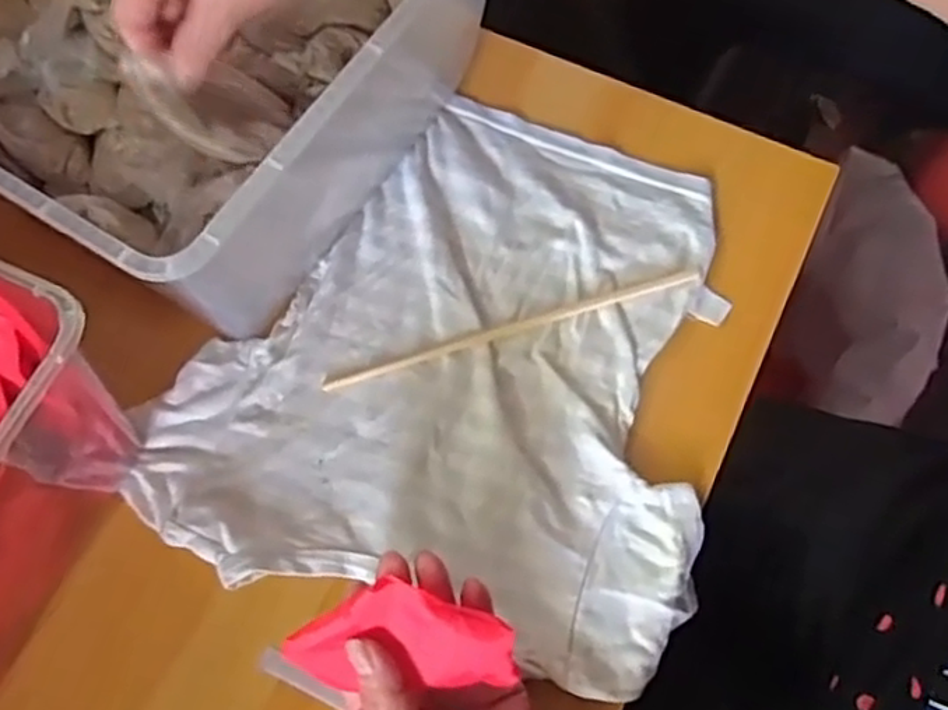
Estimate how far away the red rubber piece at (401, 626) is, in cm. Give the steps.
Opposite edges: (281, 644), (514, 639)
Real size ~ 10.1 cm
Size in pixels = sqrt((514 - 281)**2 + (644 - 639)**2) = 233 px
Focal length ~ 840 px
Depth = focal length * real size / size in pixels = 840 * 10.1 / 233 = 36.4 cm
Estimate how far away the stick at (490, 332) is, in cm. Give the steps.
Opposite edges: (323, 384), (698, 272)
Real size ~ 22.5 cm
Size in pixels = sqrt((698 - 323)**2 + (384 - 272)**2) = 391 px
Depth = focal length * real size / size in pixels = 840 * 22.5 / 391 = 48.3 cm
